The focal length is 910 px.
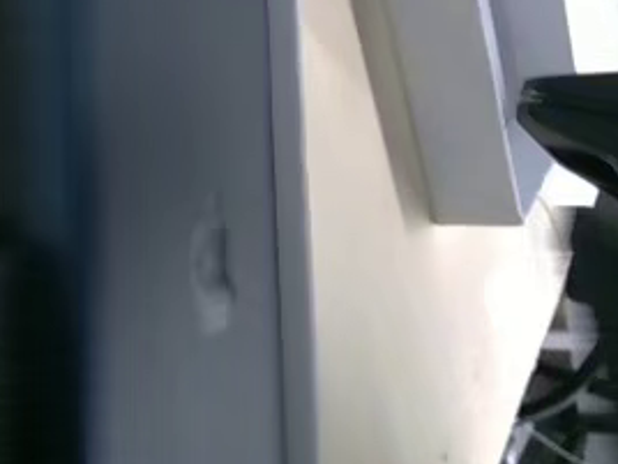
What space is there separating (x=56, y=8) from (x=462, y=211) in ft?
0.703

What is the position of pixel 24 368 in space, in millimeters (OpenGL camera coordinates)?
(-24, -12, -77)

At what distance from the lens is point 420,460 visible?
268 mm

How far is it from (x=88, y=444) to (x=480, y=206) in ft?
0.709

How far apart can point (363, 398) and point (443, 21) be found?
4.20 inches

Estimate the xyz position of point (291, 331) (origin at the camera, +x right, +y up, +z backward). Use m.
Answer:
(-0.004, -0.018, -0.170)

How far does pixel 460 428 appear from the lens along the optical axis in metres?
0.305

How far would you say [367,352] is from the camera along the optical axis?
23.5 cm

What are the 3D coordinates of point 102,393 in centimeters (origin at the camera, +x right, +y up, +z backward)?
(-2.0, -1.5, -8.7)

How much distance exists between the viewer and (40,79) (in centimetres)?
8.7

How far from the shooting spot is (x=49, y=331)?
0.081 metres

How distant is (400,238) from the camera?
0.265 metres

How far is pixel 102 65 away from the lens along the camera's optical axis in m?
0.092

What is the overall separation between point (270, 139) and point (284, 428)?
52mm

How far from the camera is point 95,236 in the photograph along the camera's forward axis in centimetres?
8.9

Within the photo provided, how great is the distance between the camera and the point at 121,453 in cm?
8.9

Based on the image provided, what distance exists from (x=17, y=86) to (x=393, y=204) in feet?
0.593
